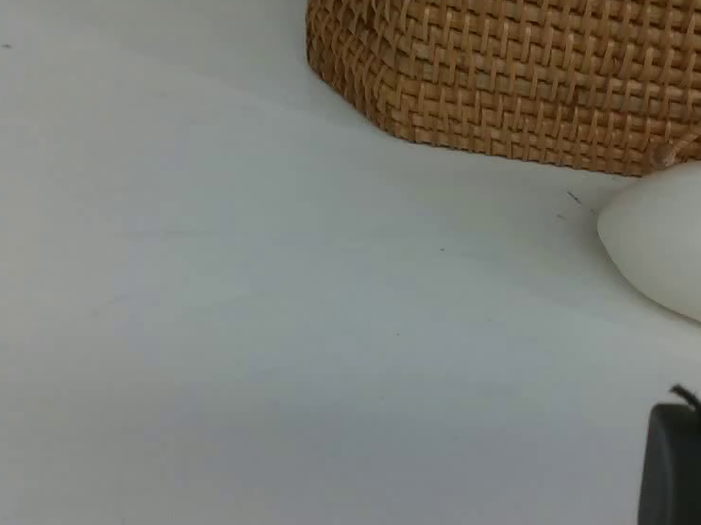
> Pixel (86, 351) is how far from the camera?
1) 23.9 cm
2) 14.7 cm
1)
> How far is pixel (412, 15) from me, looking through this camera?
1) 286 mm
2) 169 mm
1)
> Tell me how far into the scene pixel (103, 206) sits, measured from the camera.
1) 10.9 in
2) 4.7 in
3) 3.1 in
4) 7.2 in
1)
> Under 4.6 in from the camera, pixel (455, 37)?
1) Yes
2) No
2)
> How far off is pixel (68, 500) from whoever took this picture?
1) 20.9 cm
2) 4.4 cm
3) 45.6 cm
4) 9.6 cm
1)
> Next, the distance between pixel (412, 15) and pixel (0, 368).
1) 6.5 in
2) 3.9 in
1)
